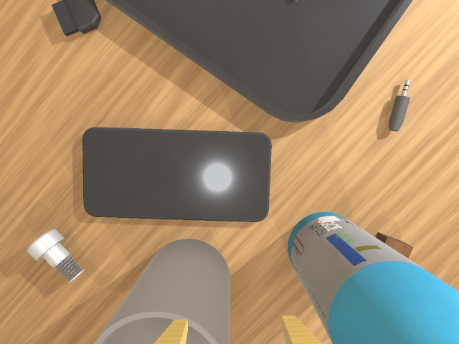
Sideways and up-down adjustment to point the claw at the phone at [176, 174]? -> Left by 44 mm, then up by 51 mm.
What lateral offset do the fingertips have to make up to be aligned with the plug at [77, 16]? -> Left by 118 mm.
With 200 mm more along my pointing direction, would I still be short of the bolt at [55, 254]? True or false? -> False.
